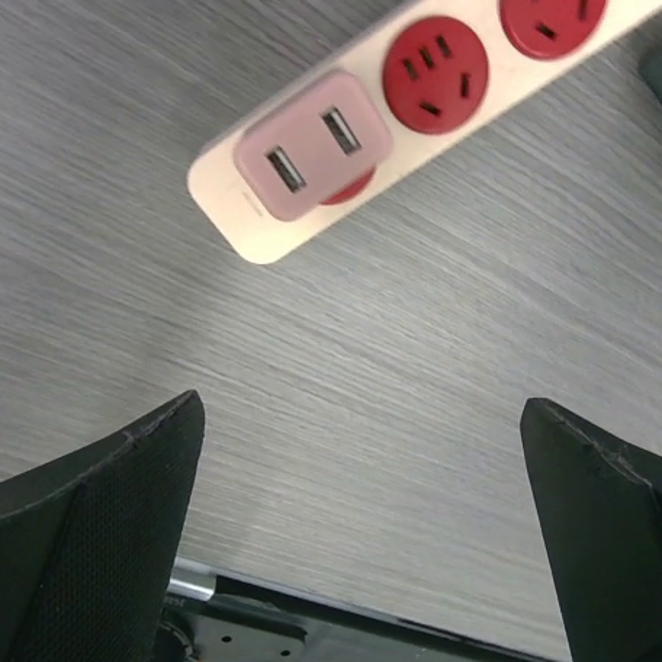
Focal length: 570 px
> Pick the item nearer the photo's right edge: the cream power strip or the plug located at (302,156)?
the cream power strip
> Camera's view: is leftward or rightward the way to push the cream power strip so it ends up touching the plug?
leftward
